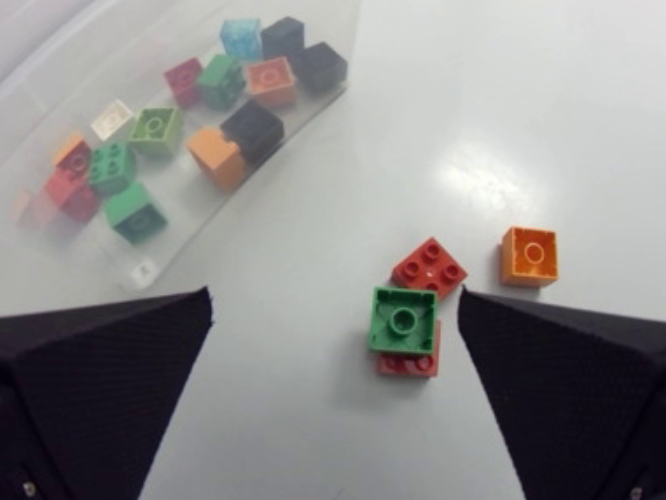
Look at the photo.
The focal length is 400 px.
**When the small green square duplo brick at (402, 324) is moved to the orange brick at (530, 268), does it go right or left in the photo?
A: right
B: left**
A

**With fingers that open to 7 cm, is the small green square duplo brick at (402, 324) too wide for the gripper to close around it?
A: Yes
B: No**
B

